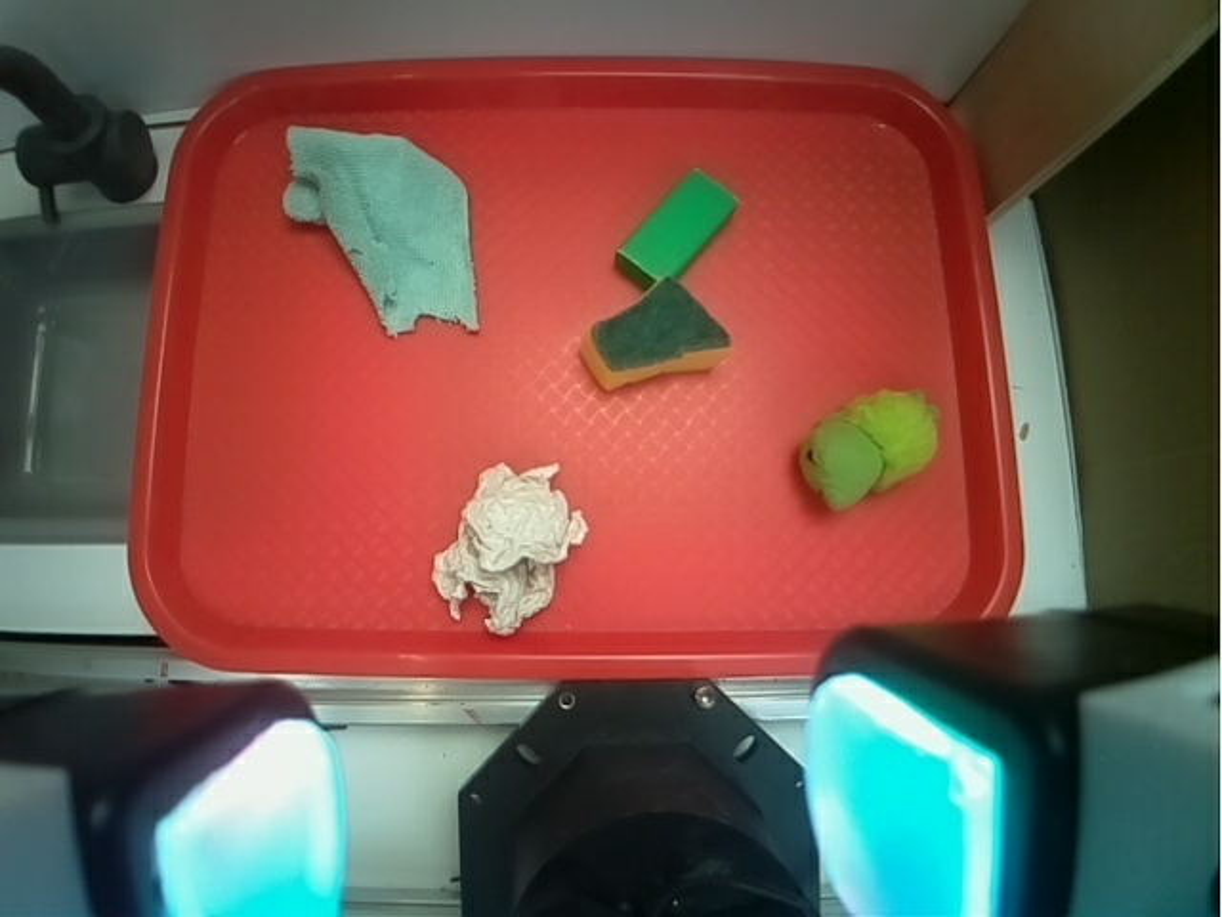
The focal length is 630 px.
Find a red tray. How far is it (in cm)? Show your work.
Pixel: (212, 362)
Endpoints: (146, 369), (1001, 369)
Apparent size = 1001 - 146 = 855 px
Actual size: about 41.3 cm
Depth = focal length * actual size / apparent size = 630 * 41.3 / 855 = 30.4 cm
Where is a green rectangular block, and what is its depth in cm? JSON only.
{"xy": [680, 224], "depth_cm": 30.7}
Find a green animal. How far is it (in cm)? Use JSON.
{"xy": [871, 446], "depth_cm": 28.2}
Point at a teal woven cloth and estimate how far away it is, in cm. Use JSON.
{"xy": [392, 220], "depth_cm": 30.5}
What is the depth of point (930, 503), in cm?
30.7
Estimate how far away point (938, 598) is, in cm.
30.1
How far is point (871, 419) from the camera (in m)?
0.284
